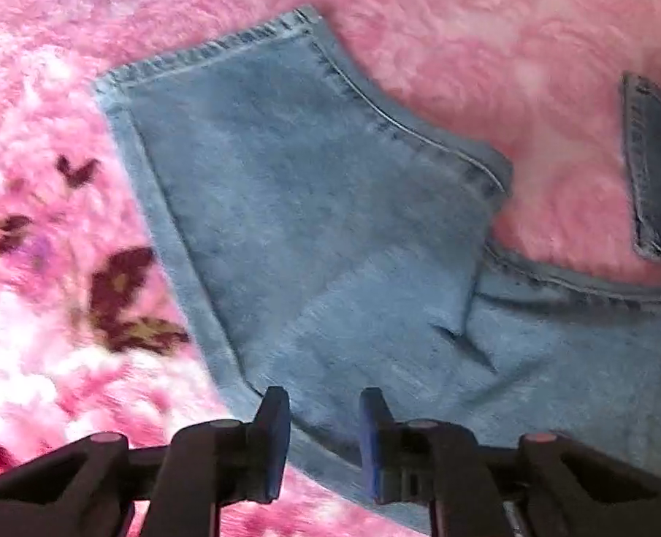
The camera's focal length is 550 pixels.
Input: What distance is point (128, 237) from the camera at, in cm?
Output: Its depth is about 28.7 centimeters.
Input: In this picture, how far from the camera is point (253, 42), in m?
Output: Approximately 0.342 meters.
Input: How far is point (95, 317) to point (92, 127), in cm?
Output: Approximately 12.3 centimeters.
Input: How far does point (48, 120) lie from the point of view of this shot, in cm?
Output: 30.9 centimeters or so.
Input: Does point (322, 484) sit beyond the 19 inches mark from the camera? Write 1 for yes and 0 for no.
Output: 0
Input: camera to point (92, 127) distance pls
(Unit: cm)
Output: Close to 31.0 centimeters.
